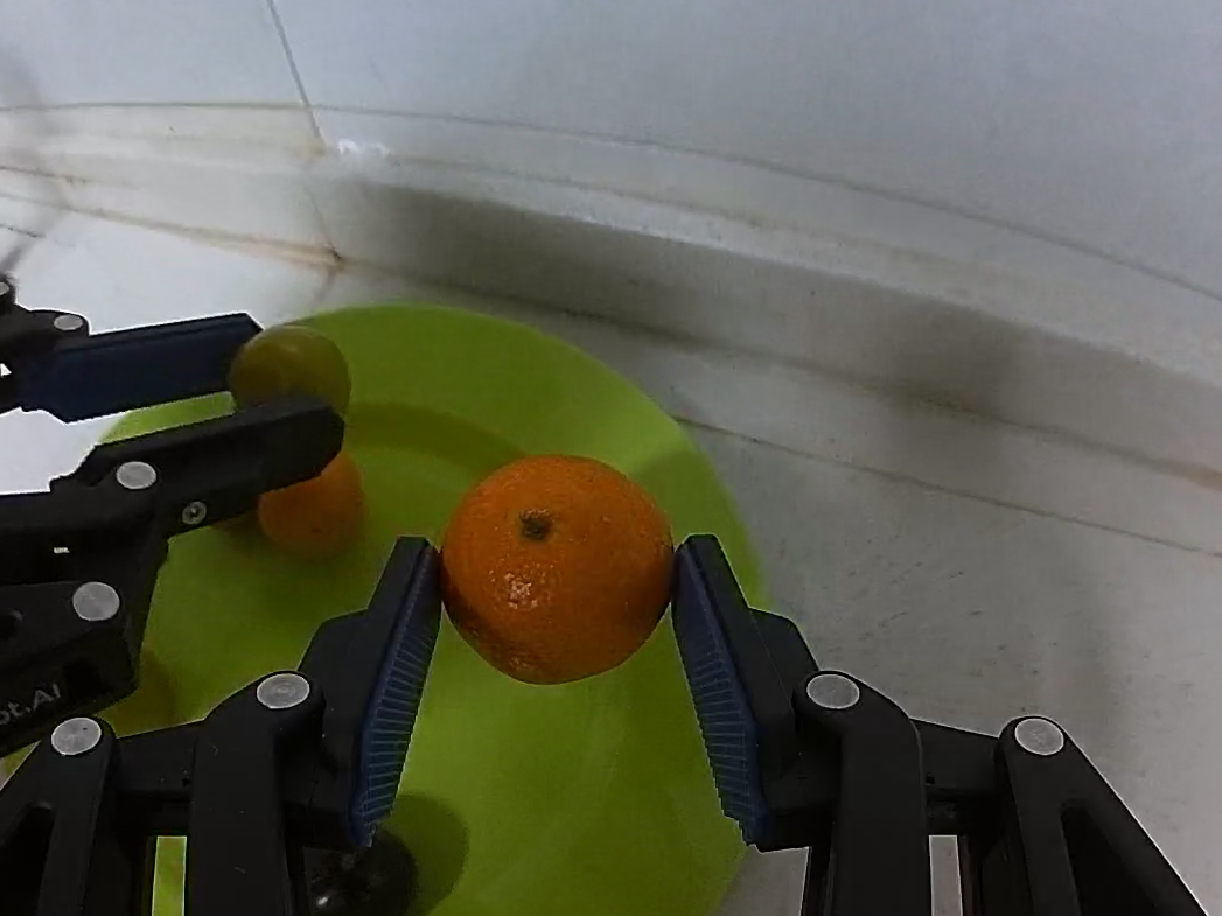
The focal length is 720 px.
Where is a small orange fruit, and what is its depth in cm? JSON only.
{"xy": [554, 551], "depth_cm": 10.4}
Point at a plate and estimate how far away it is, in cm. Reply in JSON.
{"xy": [574, 846], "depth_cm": 13.2}
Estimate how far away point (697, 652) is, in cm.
9.2
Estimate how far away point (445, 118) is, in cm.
21.4
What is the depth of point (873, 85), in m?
0.151
